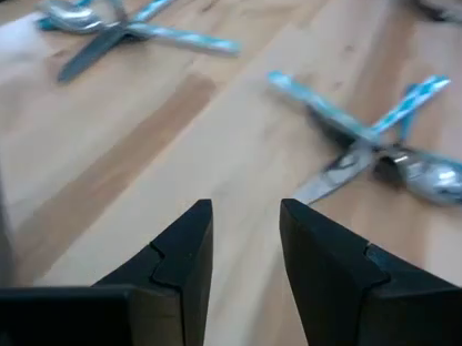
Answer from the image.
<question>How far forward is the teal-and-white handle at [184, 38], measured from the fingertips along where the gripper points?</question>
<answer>9.9 inches</answer>
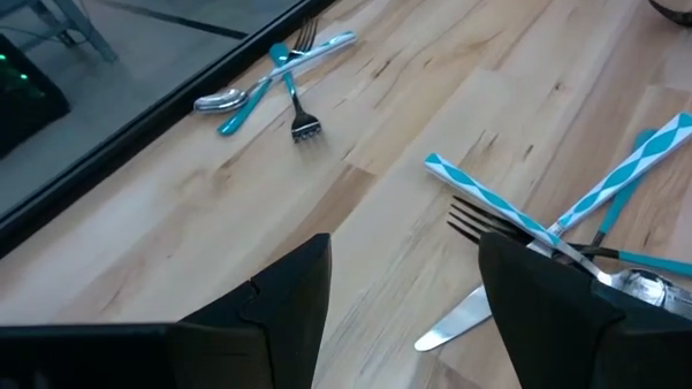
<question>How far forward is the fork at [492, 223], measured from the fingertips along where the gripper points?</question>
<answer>4.6 inches</answer>
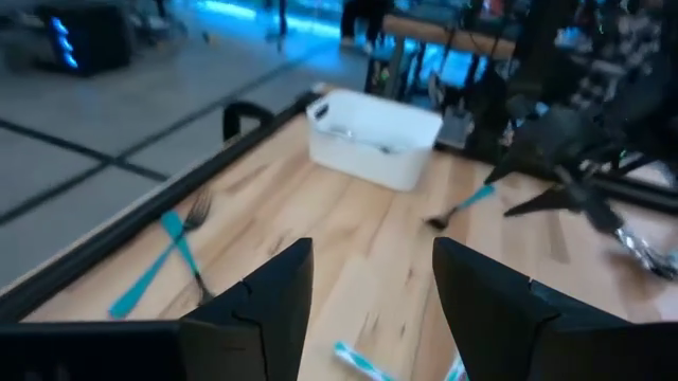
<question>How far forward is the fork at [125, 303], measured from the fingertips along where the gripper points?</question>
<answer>6.5 inches</answer>
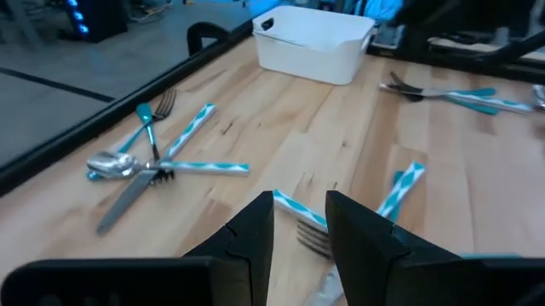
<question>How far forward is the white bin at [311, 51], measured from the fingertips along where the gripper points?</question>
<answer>15.5 inches</answer>
